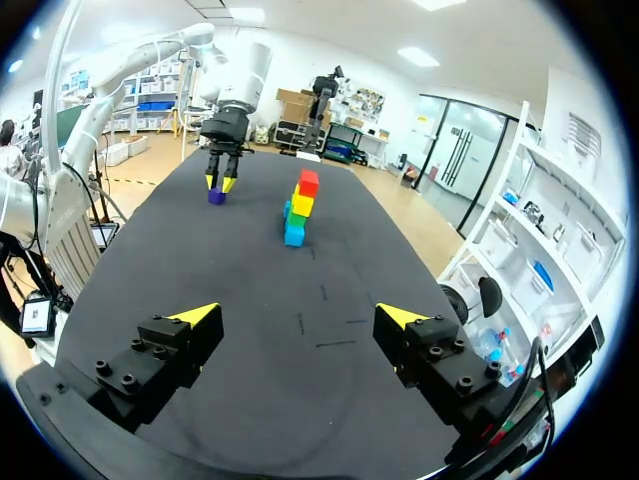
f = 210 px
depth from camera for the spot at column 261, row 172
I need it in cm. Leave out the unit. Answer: 64.9
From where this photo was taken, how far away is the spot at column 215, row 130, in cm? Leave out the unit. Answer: 34.4
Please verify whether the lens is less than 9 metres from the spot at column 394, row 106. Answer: Yep
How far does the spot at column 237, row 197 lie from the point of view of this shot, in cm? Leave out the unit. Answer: 48.8
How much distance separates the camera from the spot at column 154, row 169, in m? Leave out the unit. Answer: 2.145
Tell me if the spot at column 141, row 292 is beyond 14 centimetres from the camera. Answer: Yep
